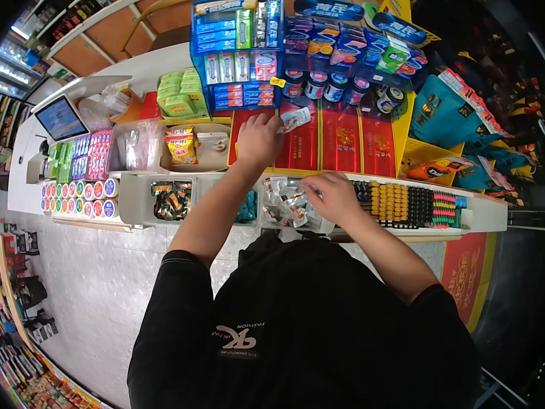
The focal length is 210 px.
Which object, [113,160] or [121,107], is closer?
[121,107]

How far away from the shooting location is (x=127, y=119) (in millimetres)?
482

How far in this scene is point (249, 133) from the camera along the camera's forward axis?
1.297ft

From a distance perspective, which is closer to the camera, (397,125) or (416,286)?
(416,286)

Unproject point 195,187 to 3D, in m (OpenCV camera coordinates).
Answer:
(-0.232, -0.052, 0.604)

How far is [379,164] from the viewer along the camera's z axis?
48.8 cm

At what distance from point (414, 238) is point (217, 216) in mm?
572

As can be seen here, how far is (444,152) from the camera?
1.493 feet

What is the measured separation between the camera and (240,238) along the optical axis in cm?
134.9

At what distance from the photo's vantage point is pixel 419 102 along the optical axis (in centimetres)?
37.6

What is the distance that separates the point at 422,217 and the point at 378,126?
28.1 centimetres

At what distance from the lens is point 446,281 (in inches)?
51.45

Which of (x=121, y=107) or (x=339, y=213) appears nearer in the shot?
(x=339, y=213)

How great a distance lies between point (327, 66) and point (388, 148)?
0.269 meters

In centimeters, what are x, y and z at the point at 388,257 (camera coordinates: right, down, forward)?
(20.7, 9.2, 32.1)

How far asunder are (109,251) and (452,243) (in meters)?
2.942

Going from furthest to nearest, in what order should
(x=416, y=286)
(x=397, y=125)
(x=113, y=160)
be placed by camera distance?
(x=113, y=160) → (x=397, y=125) → (x=416, y=286)

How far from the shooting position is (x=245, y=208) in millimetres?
668

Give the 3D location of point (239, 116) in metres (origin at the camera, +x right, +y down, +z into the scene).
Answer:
(-0.081, -0.218, 0.482)

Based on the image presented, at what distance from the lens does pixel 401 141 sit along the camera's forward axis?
0.461 metres

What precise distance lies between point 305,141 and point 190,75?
0.320 m

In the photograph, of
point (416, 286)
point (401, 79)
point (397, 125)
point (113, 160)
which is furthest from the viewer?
point (113, 160)

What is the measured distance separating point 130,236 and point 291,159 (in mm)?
1474
